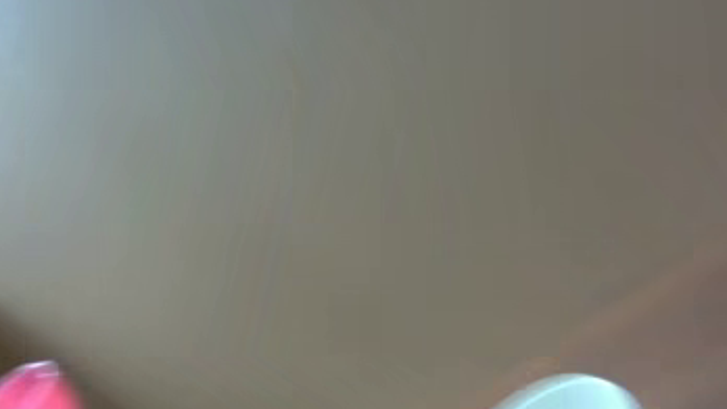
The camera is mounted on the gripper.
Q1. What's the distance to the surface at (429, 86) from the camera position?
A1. About 63.8 cm.

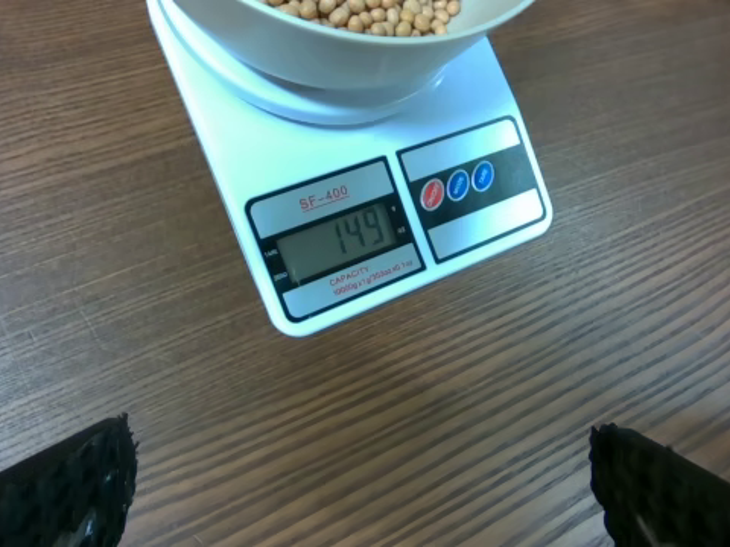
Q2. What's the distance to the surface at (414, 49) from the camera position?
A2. About 14.8 cm.

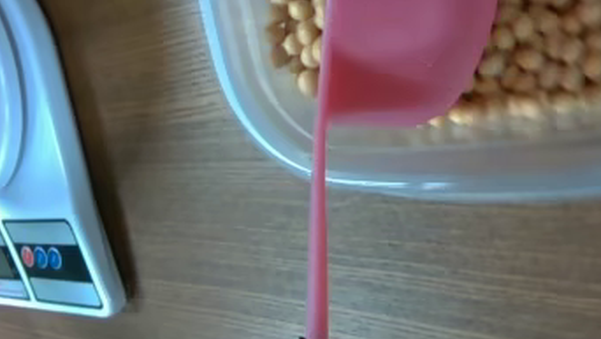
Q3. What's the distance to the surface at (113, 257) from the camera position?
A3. About 32.6 cm.

